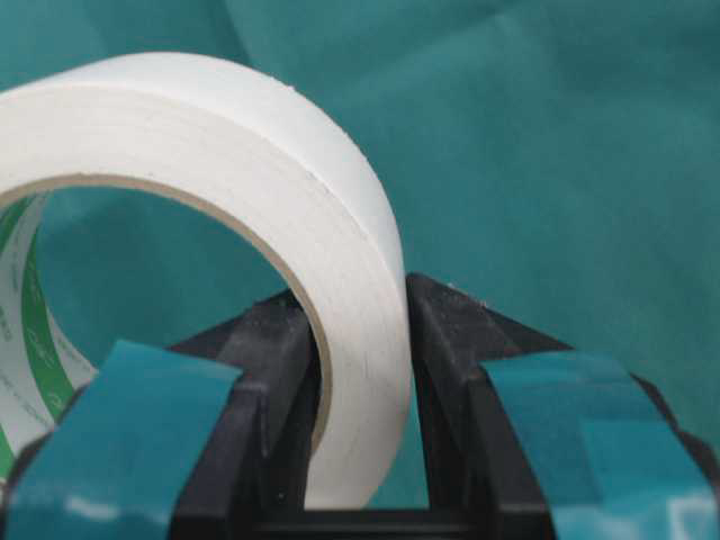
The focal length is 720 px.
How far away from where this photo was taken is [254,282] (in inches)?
13.08

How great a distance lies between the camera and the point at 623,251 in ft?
1.033

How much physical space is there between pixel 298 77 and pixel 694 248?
0.191 meters

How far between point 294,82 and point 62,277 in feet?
0.464

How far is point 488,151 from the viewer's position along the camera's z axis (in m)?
0.316

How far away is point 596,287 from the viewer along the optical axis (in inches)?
12.47

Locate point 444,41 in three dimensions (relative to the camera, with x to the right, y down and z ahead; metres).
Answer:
(0.043, -0.099, 0.315)

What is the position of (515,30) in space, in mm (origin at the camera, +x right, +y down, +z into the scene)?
(74, -103, 312)

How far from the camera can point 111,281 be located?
0.333m

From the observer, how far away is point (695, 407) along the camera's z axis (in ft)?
1.043

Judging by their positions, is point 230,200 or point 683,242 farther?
point 683,242

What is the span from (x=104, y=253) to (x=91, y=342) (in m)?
0.043

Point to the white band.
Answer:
[360, 370]

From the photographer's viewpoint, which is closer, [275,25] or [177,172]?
[177,172]

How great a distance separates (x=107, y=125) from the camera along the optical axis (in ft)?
0.363

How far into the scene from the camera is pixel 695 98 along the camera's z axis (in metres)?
0.308

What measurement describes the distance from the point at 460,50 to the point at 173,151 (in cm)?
23.0

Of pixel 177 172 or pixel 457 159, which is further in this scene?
pixel 457 159
